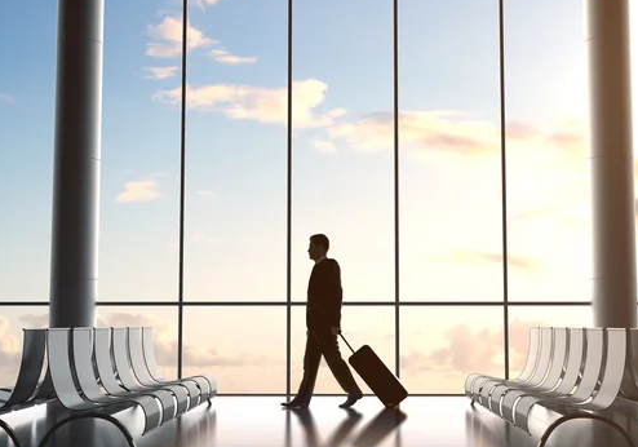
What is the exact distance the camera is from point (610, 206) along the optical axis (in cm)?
1054

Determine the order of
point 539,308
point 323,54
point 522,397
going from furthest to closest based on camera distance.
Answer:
1. point 323,54
2. point 539,308
3. point 522,397

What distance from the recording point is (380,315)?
10.8 meters

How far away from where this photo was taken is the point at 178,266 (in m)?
10.8

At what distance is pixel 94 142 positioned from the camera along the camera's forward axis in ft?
35.3

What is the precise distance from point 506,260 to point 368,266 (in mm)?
2199

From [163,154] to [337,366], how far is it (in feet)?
13.8

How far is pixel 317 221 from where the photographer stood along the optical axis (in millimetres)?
12270

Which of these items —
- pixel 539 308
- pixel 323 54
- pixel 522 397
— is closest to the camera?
pixel 522 397

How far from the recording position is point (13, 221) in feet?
44.4

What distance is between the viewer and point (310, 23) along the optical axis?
11.2 meters

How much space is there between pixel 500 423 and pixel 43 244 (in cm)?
822

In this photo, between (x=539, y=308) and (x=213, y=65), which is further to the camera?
(x=213, y=65)

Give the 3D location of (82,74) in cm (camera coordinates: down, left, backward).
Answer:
(-169, 269, -1074)

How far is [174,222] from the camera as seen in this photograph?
35.6 feet

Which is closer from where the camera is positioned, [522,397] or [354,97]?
[522,397]

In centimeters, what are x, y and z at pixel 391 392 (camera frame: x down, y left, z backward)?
(163, -71, -913)

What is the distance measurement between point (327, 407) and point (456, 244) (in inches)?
205

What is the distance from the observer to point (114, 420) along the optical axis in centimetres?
606

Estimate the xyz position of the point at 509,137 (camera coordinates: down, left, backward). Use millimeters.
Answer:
(-1017, -2255, -11080)

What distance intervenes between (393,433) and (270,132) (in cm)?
620

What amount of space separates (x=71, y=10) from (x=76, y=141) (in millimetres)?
1532
